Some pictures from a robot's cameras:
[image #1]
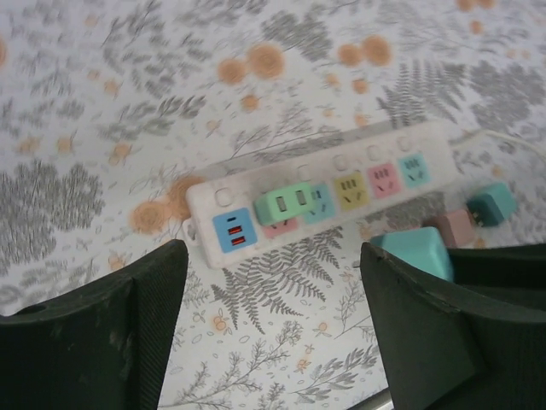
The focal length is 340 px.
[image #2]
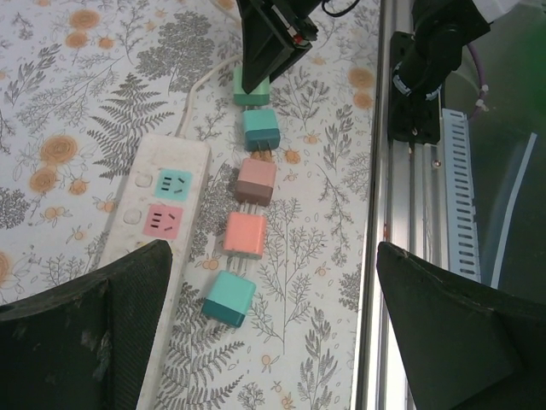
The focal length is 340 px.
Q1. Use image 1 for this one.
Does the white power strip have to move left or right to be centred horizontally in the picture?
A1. left

